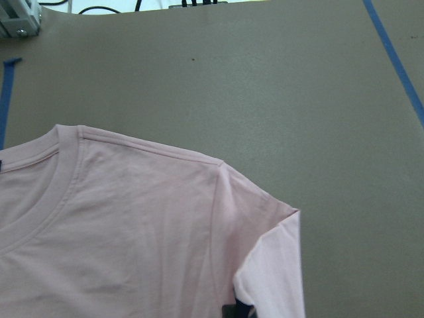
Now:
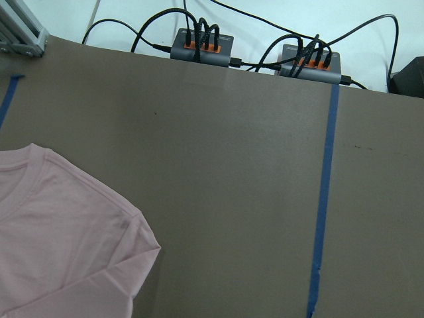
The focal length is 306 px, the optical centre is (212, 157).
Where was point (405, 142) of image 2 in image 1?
out of view
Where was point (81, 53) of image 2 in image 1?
[81, 22]
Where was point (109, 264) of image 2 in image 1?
[213, 231]
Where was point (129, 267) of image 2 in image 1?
[239, 227]
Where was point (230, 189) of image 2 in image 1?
[312, 108]
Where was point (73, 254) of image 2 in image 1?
[159, 236]
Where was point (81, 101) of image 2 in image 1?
[102, 67]
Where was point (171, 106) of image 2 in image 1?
[209, 48]
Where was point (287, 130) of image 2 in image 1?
[339, 39]
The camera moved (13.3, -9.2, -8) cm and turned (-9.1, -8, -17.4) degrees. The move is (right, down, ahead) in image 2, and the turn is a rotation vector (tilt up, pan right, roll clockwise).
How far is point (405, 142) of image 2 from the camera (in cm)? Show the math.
Match in image 1: out of view, so can't triangulate
Depth by eye ≈ 37.0 cm
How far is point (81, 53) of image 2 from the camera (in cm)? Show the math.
Match in image 1: (81, 22)
Lens distortion: small
Without the rotation = (81, 22) rotated by (9.1, 8, 17.4) degrees = (174, -63)
Disparity in y = -63 − 53 = -116 px
Pixels from centre = -63 − 157 = -220 px
Depth = (focal length × move down − pixels from centre × move ahead) ÷ disparity = (306 × (-9.2) − (-220) × (-8)) ÷ (-116) = (-2815.2 − 1760) ÷ (-116) = -4575.2 ÷ (-116) = 39.4 cm
